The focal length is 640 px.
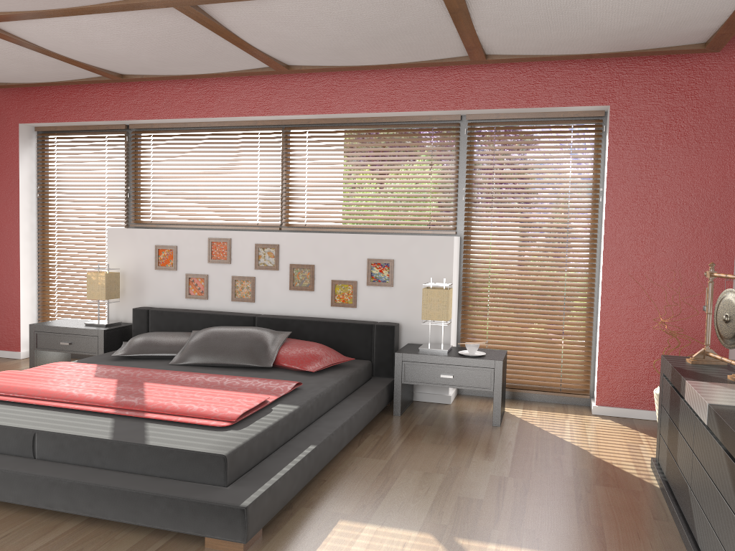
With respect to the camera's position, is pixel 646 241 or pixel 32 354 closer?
pixel 646 241

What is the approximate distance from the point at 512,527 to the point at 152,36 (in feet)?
10.9

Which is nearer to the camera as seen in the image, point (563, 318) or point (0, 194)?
point (563, 318)

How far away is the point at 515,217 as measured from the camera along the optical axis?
15.4 ft

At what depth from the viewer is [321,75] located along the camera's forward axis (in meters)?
4.82

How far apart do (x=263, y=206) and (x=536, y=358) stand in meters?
2.46

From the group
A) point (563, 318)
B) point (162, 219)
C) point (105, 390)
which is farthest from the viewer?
point (162, 219)

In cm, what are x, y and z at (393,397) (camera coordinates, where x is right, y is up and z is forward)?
(18, -85, 446)

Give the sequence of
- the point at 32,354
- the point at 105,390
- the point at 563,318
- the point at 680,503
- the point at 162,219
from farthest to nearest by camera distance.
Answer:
the point at 162,219, the point at 32,354, the point at 563,318, the point at 105,390, the point at 680,503

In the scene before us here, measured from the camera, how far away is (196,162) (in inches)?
213

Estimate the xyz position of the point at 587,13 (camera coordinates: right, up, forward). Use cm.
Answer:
(110, 131, 318)

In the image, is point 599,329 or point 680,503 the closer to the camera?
point 680,503

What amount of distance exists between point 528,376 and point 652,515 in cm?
194

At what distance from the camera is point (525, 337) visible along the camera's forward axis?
4.73m

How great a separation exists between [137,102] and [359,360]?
286cm

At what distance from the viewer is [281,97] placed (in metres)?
4.92

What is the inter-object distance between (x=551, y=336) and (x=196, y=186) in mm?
3111

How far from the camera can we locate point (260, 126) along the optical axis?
5206 mm

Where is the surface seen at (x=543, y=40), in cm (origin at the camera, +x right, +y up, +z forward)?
(101, 135, 366)

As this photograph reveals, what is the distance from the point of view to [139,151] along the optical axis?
18.1ft

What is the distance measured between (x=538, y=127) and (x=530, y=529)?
293 cm

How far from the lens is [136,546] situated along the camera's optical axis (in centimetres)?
239

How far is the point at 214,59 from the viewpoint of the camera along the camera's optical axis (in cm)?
429
